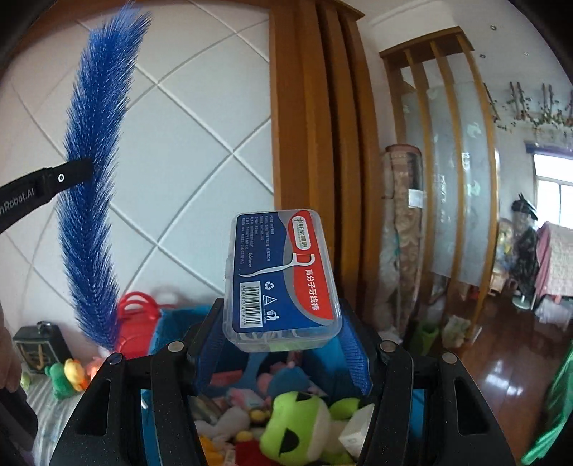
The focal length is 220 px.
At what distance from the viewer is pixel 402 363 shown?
6.2 cm

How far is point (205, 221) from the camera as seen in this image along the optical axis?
739mm

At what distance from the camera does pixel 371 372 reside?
0.206 ft

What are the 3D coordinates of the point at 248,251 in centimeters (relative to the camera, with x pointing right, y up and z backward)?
(-1.8, -0.4, -11.7)

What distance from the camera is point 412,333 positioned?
1.12 m

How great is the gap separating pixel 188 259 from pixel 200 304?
180mm

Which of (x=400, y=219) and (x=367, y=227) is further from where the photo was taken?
(x=400, y=219)

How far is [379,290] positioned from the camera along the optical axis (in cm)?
101.8

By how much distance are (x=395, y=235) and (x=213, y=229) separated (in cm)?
85.3

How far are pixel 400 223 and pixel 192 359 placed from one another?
45.21 inches

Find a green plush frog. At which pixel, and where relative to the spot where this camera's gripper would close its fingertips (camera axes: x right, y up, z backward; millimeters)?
(297,427), offset (20, -213, -95)

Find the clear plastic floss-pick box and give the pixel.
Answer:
(283,276)

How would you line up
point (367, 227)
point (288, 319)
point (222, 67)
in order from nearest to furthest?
point (288, 319), point (222, 67), point (367, 227)

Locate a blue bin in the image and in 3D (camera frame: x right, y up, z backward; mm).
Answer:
(172, 323), at (-285, -205, -497)

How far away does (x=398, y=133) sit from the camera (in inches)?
44.89

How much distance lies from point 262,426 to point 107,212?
762 millimetres

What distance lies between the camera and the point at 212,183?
0.72 metres

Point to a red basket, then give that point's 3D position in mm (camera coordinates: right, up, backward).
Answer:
(138, 323), at (-441, -241, -540)

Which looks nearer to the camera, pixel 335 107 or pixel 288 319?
pixel 288 319

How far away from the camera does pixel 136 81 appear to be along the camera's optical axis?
49.9cm

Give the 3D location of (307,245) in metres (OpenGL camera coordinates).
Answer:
(0.014, 0.000, -0.120)
